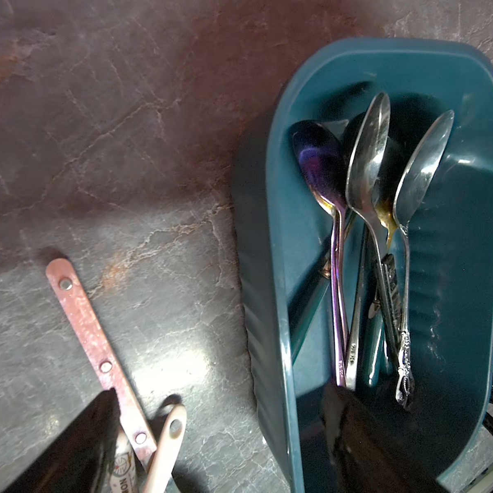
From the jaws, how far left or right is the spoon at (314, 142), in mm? Right by 58 millimetres.
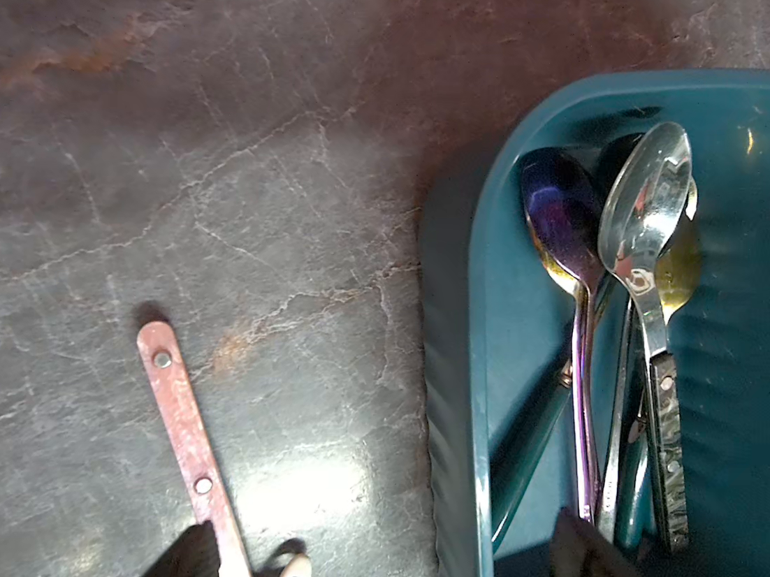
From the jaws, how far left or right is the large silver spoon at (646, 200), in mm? Right by 99 millimetres.
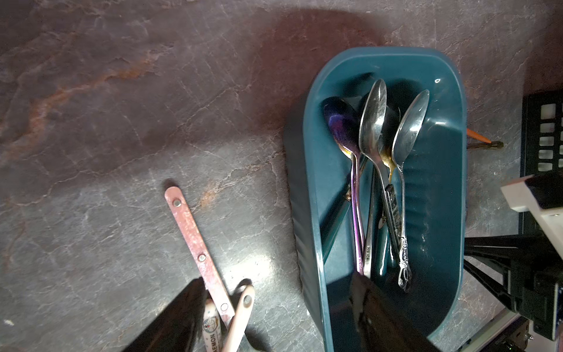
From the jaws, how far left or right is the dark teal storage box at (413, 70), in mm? Right by 113 millimetres.
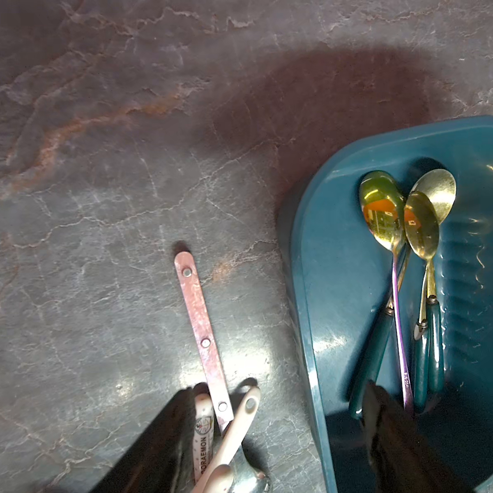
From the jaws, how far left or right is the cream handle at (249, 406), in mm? Left by 23 millimetres.
